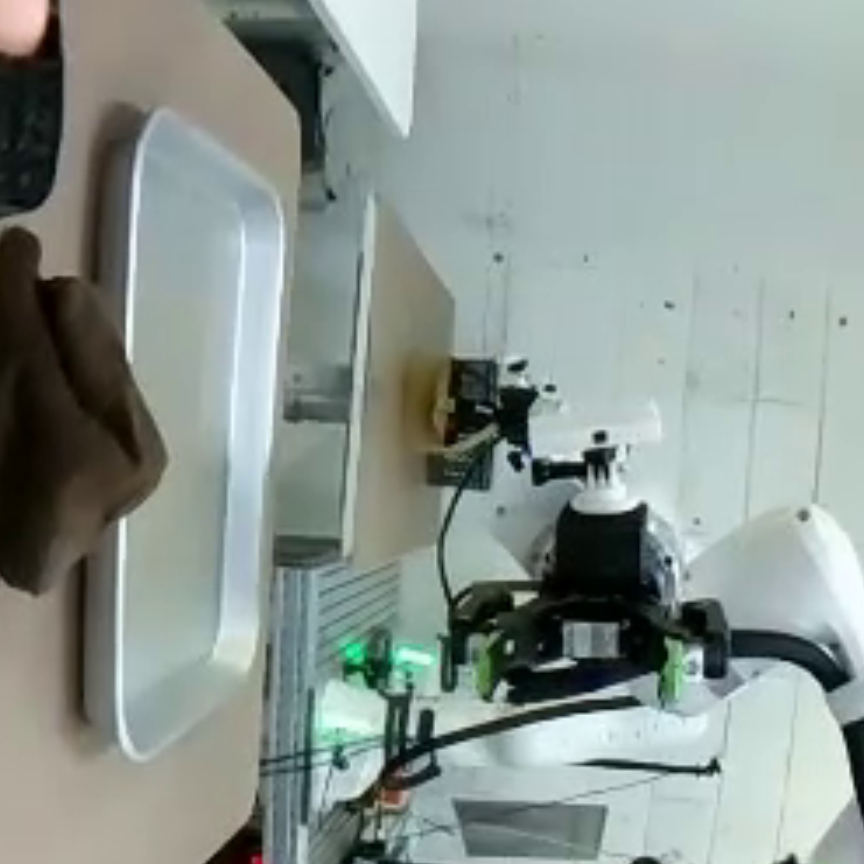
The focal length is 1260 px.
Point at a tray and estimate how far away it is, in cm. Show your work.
Location: (187, 218)
Opposite edges: (171, 741), (198, 130)
Size in the image = √((198 - 171)² + (741 - 130)²) = 612 px
Real size ≈ 36.8 cm
Depth = focal length × real size / size in the image = 1260 × 36.8 / 612 = 75.8 cm
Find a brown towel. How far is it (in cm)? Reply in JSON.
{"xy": [47, 442], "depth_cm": 51.2}
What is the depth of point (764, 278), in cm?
380.2
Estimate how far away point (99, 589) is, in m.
0.656
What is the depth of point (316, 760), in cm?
216.0
